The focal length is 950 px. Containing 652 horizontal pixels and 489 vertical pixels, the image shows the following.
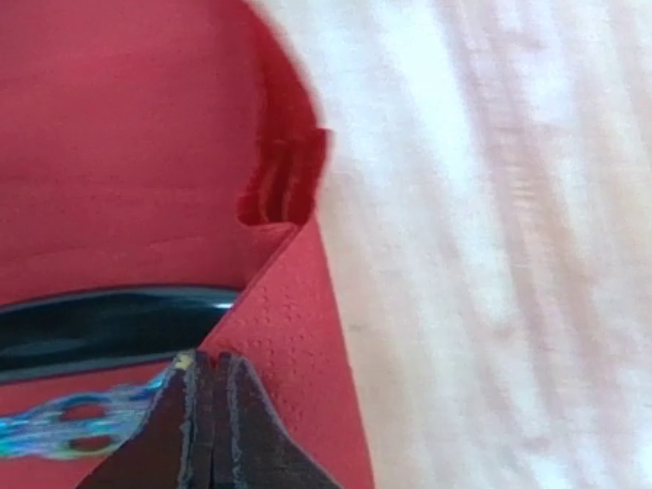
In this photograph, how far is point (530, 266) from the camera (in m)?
0.204

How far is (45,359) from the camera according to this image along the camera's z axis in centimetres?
19.9

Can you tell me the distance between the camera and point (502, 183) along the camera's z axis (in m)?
0.205

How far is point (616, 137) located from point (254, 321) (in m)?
0.087

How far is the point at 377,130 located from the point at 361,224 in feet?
0.066

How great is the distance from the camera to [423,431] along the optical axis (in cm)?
20.4

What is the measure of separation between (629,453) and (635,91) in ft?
0.247

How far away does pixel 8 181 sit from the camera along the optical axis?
203 mm

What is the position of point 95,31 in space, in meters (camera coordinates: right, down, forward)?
(-0.051, -0.047, 0.204)

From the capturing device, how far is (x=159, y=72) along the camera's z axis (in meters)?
0.204

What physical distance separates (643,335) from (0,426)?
5.45 inches

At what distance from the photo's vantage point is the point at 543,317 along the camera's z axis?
0.204m

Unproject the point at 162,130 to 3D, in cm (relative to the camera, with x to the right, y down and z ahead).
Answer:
(-3.6, -2.5, 20.3)

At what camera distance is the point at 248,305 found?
17.5 cm

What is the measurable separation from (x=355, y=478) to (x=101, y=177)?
0.276ft

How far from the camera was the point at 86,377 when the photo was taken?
201mm

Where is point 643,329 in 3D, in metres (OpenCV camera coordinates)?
(0.065, 0.018, 0.204)
